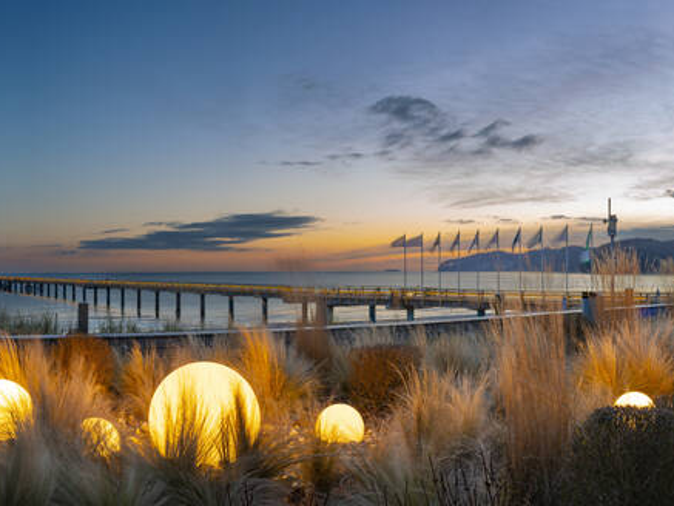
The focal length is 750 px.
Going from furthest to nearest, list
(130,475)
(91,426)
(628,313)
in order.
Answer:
(628,313) → (91,426) → (130,475)

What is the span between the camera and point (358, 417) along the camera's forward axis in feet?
14.9

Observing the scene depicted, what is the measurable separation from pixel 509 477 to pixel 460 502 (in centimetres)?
40

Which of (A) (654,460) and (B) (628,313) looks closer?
(A) (654,460)

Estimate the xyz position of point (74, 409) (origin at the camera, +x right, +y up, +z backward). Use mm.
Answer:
(-1547, -921, -4262)

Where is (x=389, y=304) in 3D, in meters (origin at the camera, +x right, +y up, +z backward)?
(2.46, -2.53, -37.13)

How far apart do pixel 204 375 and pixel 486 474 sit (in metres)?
1.56

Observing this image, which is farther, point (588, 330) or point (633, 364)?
point (588, 330)

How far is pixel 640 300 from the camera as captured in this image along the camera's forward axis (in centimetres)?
1290

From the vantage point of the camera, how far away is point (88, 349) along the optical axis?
6435 millimetres

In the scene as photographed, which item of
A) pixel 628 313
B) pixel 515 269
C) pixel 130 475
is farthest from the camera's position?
pixel 628 313

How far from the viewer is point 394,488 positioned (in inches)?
132

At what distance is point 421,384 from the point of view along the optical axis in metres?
5.56

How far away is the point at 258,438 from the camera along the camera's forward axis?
401cm

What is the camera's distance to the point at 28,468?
310cm

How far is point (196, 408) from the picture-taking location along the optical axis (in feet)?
12.6

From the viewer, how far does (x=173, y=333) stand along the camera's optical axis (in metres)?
8.45

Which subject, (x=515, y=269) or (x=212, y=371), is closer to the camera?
(x=212, y=371)

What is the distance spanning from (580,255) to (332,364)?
7638mm

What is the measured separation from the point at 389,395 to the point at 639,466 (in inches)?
112

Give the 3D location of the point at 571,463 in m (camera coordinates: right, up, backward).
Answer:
(0.99, -0.90, -3.31)

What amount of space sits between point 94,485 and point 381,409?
10.1 ft

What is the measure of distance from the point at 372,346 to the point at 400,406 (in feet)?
5.29
